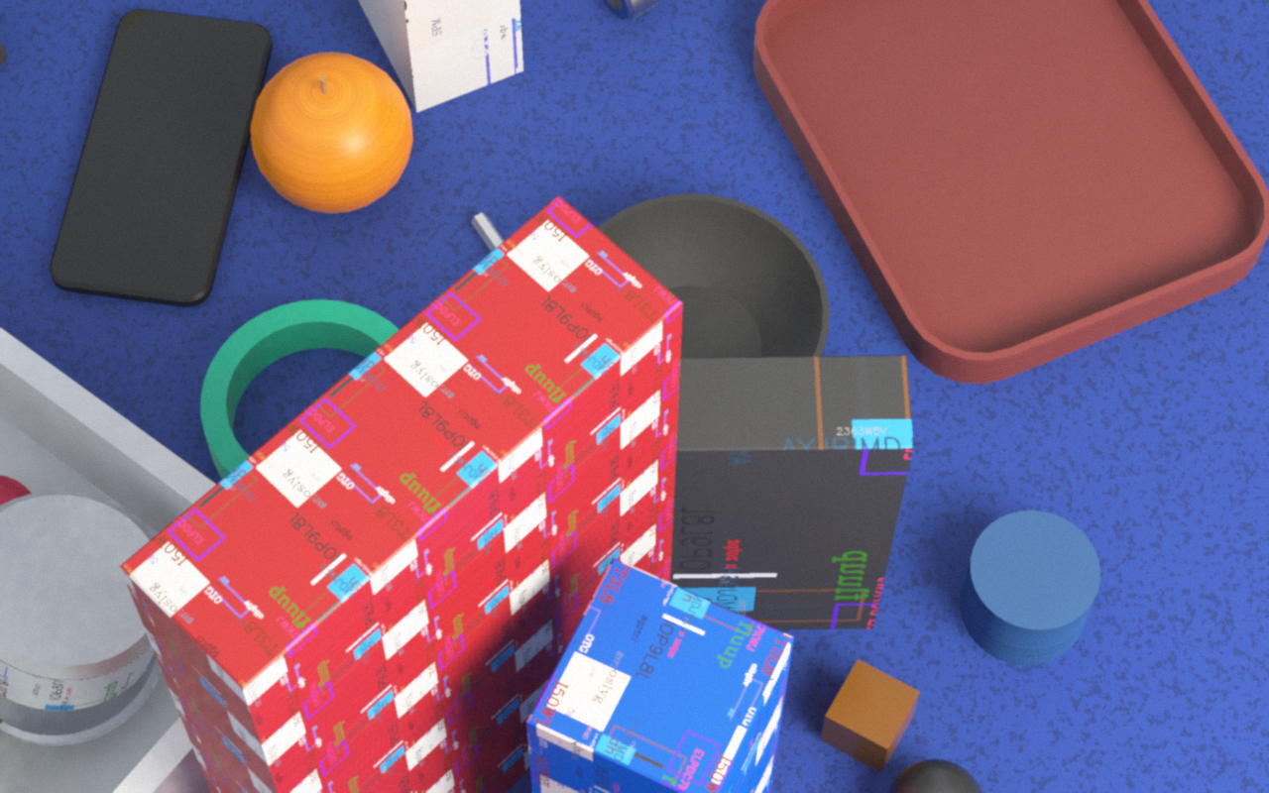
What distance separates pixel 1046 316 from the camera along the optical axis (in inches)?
47.39

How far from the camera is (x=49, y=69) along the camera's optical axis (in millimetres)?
1264

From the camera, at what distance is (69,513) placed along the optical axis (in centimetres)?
107.8

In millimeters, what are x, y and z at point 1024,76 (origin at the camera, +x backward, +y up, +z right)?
(-1262, 150, 182)

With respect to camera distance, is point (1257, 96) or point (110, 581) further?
point (1257, 96)

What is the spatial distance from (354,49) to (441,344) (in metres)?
0.435

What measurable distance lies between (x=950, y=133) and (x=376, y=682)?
1.550 ft

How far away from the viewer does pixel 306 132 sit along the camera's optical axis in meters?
1.176

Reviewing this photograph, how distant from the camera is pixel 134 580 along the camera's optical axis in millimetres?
830

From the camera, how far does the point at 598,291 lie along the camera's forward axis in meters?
0.877

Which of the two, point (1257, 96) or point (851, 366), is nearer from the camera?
point (851, 366)

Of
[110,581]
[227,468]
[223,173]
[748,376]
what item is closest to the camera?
[748,376]

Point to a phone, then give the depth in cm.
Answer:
(162,159), 123.2 cm

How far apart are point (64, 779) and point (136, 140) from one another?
1.002 ft

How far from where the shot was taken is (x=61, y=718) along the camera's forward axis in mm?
1109

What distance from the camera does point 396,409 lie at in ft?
2.810

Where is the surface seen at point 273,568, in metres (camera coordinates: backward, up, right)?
(-0.831, -0.053, -0.111)

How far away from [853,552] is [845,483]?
65 mm
